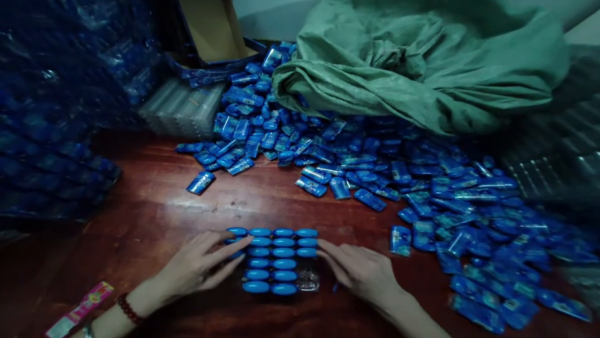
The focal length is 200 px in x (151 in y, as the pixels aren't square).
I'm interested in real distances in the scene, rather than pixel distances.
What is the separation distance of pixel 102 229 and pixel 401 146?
2.196 feet

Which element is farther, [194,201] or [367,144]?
[367,144]

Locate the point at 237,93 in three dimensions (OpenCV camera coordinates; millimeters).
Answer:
(-147, -234, 455)

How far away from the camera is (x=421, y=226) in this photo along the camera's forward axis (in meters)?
0.46

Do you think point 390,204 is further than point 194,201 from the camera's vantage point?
Yes

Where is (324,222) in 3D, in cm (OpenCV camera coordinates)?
(4.9, 14.9, 45.0)

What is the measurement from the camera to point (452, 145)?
51.2 cm

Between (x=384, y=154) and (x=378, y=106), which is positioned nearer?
(x=378, y=106)

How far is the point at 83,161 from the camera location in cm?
32.0

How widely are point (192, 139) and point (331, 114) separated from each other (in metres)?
0.38

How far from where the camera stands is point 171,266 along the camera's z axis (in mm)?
264

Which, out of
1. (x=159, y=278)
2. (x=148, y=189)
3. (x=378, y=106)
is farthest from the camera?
(x=148, y=189)

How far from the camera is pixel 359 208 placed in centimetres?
48.3

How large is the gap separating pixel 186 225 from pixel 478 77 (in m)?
0.67

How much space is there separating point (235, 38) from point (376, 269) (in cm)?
68.9

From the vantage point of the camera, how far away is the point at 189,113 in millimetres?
438

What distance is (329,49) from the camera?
389 mm

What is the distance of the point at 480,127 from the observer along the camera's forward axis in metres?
0.45

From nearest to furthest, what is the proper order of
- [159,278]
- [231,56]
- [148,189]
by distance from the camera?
[159,278], [148,189], [231,56]

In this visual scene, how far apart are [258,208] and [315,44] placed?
45.3cm

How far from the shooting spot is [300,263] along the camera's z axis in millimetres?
384

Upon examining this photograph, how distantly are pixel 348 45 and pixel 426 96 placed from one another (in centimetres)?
19.3

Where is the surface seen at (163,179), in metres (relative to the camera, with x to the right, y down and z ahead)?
(-0.320, 0.032, 0.441)
